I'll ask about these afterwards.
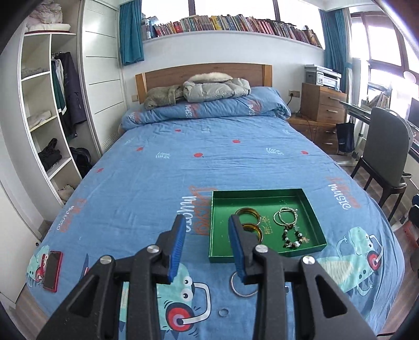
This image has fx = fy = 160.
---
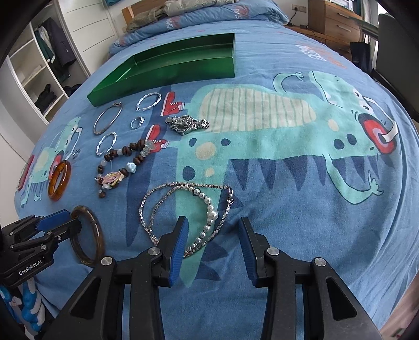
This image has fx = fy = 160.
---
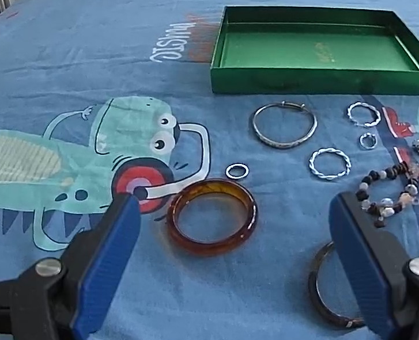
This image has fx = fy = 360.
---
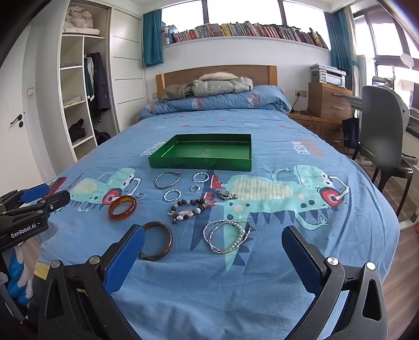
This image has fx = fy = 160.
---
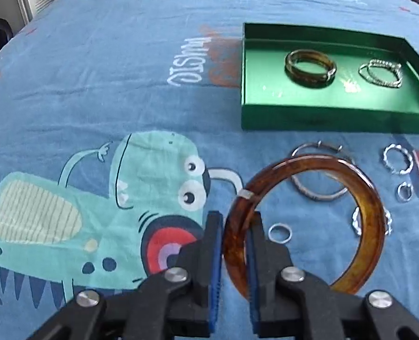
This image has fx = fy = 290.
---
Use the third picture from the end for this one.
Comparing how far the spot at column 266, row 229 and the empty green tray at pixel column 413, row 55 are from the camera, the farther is the empty green tray at pixel column 413, row 55.
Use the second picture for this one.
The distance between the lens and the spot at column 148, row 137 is 0.6 ft.
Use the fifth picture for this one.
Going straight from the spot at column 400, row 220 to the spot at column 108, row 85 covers 1.4 ft.
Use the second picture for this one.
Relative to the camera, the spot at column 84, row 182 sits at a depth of 0.5 ft.
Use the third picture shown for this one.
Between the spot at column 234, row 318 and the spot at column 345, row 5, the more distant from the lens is the spot at column 345, row 5.
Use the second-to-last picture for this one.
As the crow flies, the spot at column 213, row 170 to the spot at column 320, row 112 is 5.8 ft.
